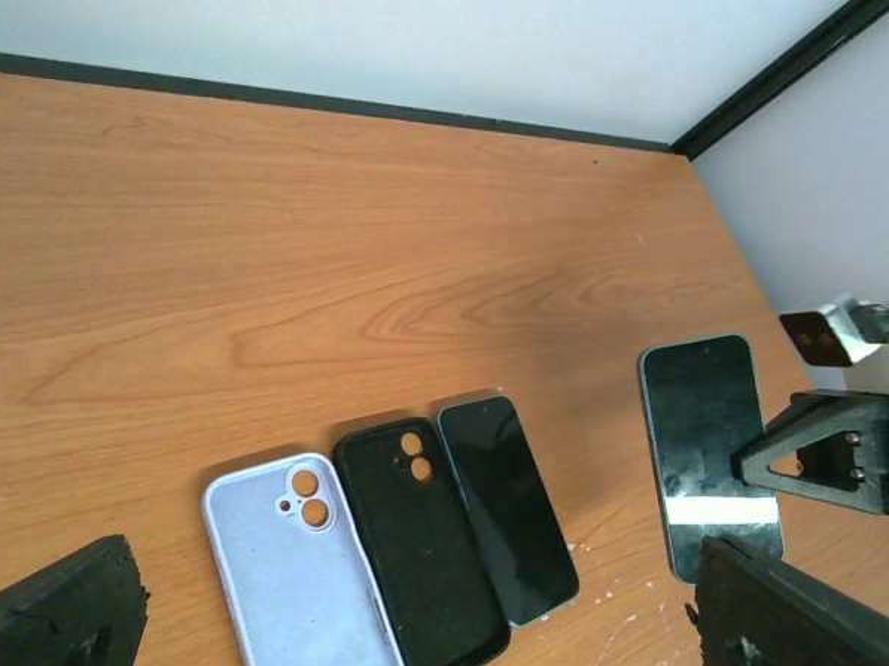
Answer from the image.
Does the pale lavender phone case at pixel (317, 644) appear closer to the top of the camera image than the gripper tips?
no

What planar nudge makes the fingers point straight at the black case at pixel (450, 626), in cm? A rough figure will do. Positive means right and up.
(2, -21)

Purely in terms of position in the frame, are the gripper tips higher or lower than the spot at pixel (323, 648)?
higher

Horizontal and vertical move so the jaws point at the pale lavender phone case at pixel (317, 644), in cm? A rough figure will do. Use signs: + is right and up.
(-5, -19)

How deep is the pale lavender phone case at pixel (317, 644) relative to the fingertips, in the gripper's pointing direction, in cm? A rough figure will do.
14

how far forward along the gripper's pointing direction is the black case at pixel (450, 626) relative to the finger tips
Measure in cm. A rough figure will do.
17

